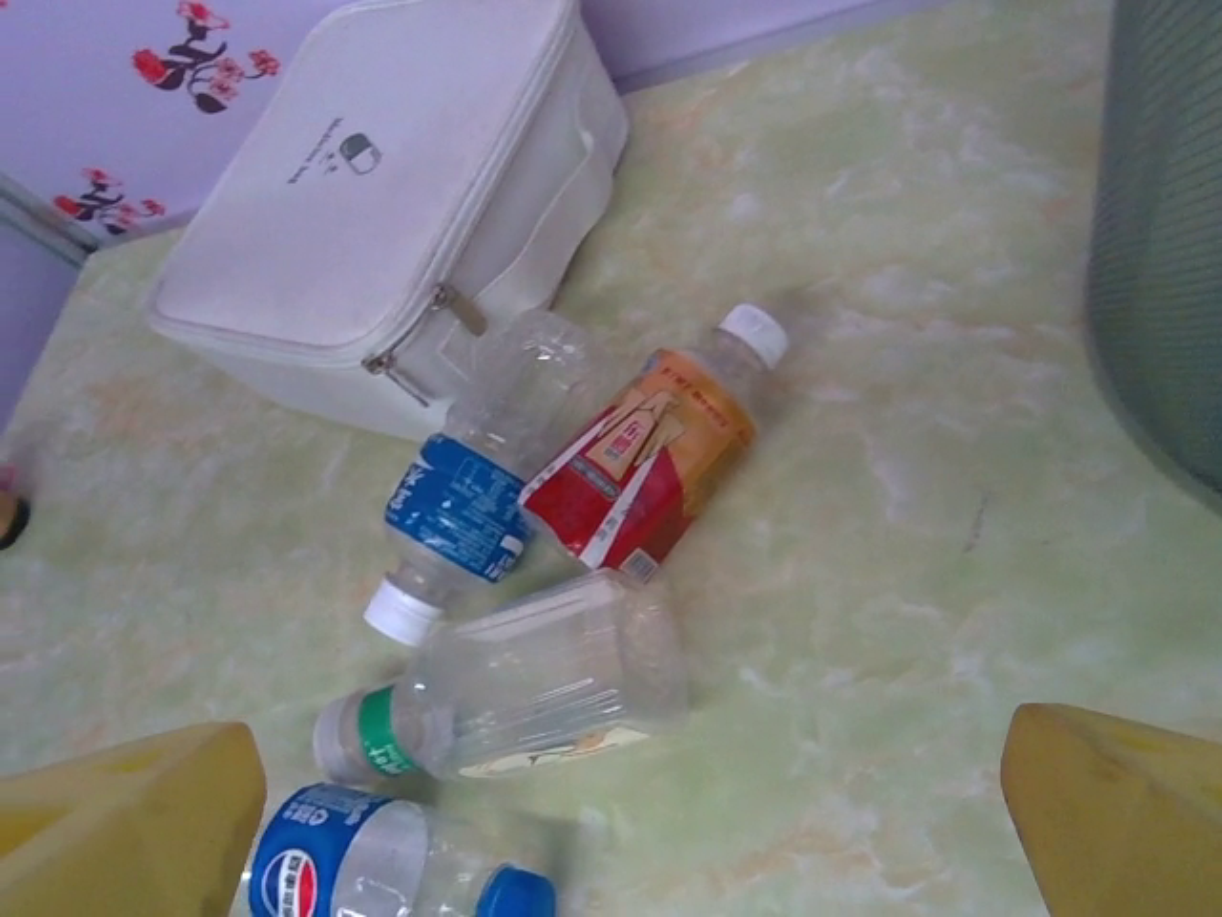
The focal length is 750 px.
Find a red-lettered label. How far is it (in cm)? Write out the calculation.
Position in the image: (621, 495)
Edge pixels: (569, 550), (724, 392)
Size in pixels = √((724 − 569)² + (550 − 392)²) = 221 px
True size ≈ 8.8 cm
Depth = focal length × true size / size in pixels = 750 × 8.8 / 221 = 29.9 cm
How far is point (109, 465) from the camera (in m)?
0.542
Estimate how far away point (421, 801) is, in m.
0.332
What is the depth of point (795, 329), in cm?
35.6
